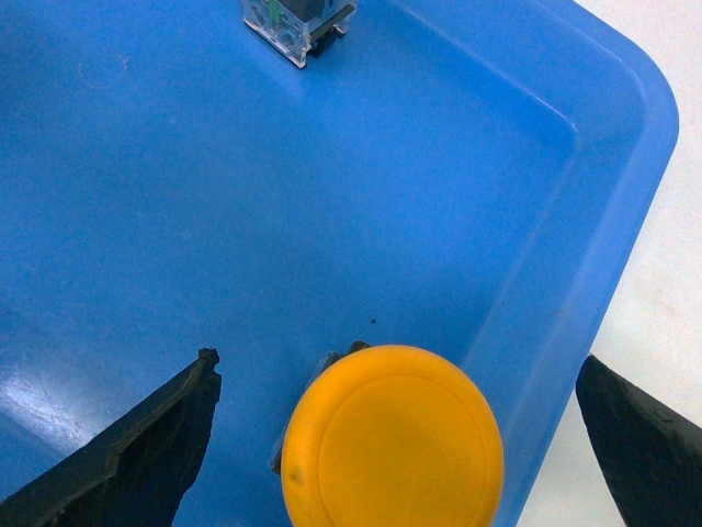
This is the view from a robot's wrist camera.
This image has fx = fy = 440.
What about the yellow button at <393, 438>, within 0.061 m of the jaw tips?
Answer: yes
